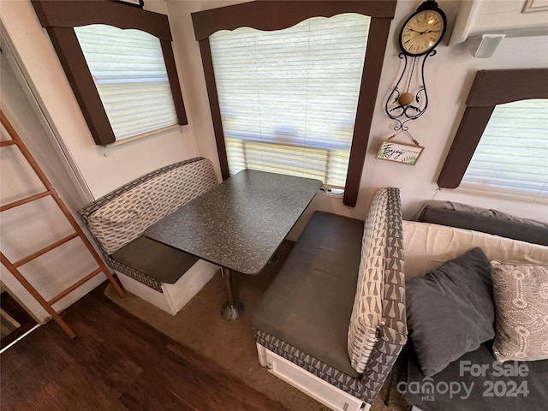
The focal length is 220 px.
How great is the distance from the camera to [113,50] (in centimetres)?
145

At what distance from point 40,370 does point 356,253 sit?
220cm

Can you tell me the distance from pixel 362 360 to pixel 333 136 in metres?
1.39

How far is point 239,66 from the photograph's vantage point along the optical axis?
67.2 inches

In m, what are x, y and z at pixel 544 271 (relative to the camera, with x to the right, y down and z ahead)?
(1.28, 0.31, 1.02)

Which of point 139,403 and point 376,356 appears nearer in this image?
point 376,356

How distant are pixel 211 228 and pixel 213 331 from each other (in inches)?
32.8

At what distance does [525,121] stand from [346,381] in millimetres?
1662

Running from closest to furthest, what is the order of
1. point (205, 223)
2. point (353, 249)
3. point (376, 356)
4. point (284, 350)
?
1. point (376, 356)
2. point (284, 350)
3. point (205, 223)
4. point (353, 249)

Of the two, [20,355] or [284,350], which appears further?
[20,355]

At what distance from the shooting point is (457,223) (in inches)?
56.1

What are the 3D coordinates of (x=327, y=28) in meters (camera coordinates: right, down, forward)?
(0.34, -1.11, 1.35)

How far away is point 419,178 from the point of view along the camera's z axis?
1.55 meters

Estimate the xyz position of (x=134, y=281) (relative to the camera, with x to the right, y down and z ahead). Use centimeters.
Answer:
(-107, 58, 165)

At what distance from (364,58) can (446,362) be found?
65.3 inches

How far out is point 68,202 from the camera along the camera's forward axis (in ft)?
5.37

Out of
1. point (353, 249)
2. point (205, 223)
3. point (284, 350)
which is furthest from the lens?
point (353, 249)

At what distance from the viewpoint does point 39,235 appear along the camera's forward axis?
153cm

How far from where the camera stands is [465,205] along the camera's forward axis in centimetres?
150

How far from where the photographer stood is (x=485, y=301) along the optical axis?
1.06m

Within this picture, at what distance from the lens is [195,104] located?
2.06 meters

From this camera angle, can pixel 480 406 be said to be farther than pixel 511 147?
No

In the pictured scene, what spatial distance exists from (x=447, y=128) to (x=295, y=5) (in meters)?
1.21
